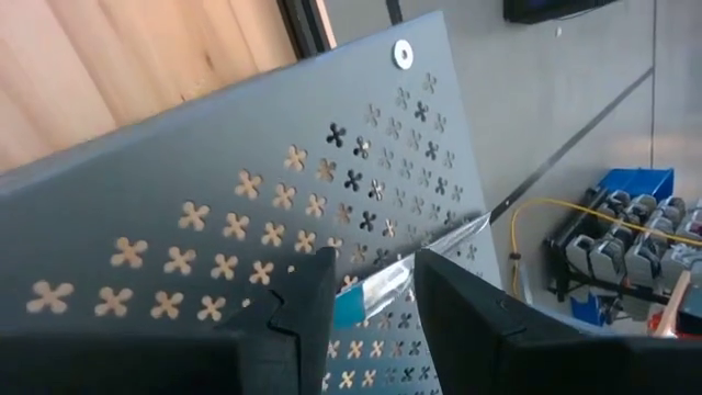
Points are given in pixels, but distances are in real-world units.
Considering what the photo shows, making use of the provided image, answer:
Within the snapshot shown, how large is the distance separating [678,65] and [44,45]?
16.942 feet

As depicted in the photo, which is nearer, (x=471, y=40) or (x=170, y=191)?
(x=170, y=191)

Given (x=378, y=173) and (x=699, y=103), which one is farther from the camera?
(x=699, y=103)

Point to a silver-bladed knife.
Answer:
(438, 244)

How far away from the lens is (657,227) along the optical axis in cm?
225.1

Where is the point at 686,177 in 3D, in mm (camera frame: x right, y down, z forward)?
(4026, -265, 4192)

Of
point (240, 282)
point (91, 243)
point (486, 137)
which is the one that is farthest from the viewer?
point (486, 137)

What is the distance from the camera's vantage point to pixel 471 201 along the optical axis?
155 millimetres

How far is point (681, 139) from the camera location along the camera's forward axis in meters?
3.98

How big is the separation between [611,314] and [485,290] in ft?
10.16

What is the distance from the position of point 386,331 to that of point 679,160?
17.779 feet

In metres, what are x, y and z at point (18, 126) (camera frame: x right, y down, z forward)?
(-0.164, -0.036, 0.175)

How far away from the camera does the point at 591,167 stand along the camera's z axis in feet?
9.31

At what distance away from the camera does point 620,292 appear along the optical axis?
87.38 inches

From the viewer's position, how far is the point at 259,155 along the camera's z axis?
0.10 meters

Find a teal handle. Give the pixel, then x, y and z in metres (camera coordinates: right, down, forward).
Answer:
(349, 309), at (0.000, 0.036, 0.117)

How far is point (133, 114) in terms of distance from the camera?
0.20 m

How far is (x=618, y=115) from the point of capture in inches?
119.45

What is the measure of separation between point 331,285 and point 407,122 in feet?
0.21
